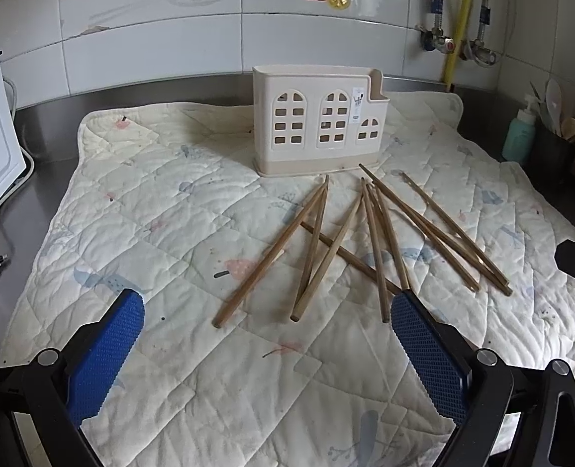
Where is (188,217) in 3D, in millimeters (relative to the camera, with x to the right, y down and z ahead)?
(-112, -18, 335)

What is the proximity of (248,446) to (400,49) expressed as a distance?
662 mm

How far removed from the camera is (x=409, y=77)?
21.73 inches

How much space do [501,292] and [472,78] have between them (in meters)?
0.575

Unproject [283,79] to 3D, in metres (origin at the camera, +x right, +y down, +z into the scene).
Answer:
(-0.003, -0.182, 0.332)

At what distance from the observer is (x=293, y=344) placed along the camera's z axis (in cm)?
22.4

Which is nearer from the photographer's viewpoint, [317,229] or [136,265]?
[136,265]

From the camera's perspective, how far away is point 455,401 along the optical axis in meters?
0.062

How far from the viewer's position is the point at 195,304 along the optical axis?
0.245 metres

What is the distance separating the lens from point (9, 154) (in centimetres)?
34.7

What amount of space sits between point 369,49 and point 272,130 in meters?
0.312

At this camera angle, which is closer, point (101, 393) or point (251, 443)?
point (101, 393)

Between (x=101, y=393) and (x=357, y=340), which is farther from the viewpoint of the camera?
(x=357, y=340)

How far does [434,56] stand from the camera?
20.86 inches

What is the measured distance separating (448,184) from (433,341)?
41.3 cm

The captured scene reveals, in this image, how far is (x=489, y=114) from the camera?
0.619 meters

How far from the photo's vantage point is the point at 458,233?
329mm

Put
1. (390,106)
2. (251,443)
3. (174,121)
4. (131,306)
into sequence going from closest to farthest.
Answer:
(131,306) → (251,443) → (174,121) → (390,106)

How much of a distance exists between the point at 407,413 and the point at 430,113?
1.954ft

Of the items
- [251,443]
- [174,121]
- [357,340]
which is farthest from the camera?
[174,121]

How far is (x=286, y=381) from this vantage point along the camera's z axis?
200 millimetres

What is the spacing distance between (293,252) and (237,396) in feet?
0.498

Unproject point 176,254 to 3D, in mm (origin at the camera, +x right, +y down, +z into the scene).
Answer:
(-108, 22, 288)
